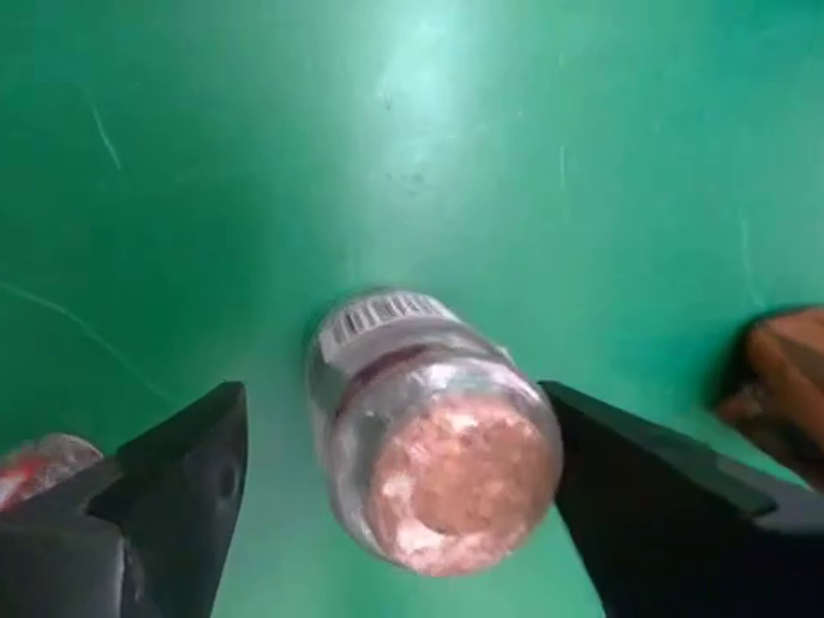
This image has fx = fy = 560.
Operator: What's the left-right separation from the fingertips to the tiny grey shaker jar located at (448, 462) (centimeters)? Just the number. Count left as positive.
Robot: -0.5
